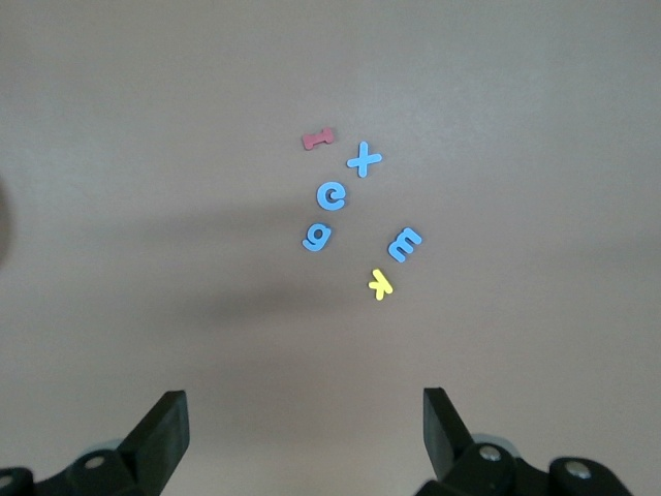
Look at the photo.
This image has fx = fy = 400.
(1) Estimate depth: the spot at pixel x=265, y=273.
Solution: Approx. 48.0 cm.
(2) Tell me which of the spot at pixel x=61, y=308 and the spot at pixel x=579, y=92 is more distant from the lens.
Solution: The spot at pixel x=61, y=308.
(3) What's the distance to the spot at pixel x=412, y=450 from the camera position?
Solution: Approx. 52.0 cm.
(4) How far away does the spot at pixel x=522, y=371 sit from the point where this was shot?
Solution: Approx. 48.9 cm.
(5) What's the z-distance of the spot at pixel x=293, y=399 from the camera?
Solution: Approx. 51.1 cm.
